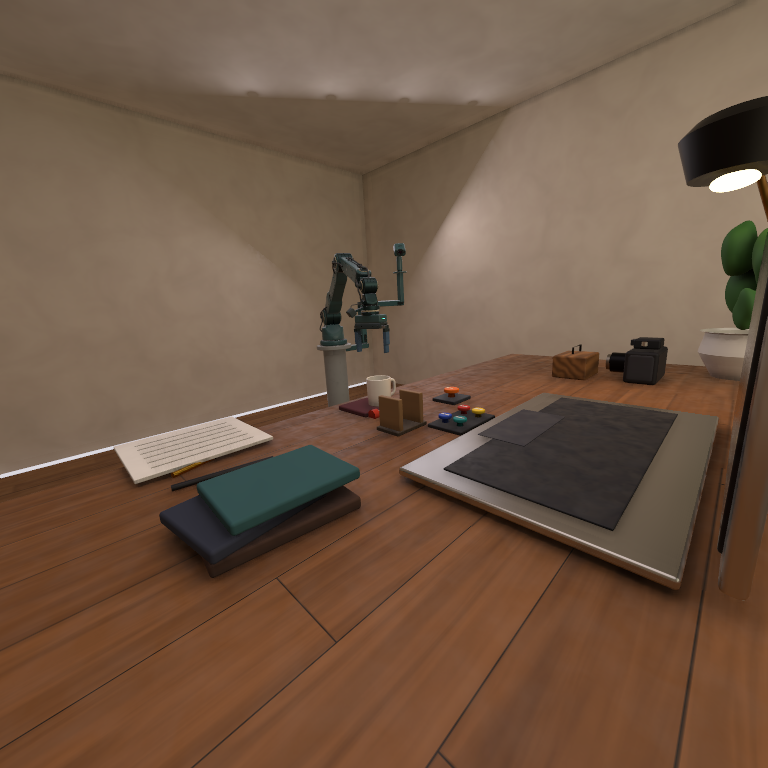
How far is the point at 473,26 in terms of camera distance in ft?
7.268

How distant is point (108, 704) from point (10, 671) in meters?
0.141

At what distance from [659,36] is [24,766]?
13.391ft

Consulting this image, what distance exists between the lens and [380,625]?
0.406 metres

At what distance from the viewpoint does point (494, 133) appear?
3.324 meters

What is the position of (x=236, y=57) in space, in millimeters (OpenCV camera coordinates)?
(-1008, -2231, 2372)

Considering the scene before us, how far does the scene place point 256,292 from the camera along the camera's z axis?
3.840m

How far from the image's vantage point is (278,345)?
4101 mm

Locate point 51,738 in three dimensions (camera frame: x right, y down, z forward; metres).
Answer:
(-0.300, 0.320, 0.313)

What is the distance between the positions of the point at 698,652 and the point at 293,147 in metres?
4.593

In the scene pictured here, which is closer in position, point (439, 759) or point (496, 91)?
point (439, 759)

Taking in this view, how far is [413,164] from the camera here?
4036mm

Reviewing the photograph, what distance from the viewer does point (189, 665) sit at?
1.220 feet

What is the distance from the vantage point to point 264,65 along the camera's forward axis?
8.085 feet

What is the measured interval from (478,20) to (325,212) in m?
2.527

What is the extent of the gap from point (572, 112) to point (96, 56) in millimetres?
3495

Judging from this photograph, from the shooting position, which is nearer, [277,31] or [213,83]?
[277,31]

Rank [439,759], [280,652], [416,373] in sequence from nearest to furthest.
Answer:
[439,759] → [280,652] → [416,373]

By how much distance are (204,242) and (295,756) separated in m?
3.944

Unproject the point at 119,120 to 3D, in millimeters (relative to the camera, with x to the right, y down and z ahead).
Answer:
(-2184, -2176, 2866)

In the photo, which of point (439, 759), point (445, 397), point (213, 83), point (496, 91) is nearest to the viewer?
point (439, 759)

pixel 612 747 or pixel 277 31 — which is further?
pixel 277 31

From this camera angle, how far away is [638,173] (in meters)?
2.633
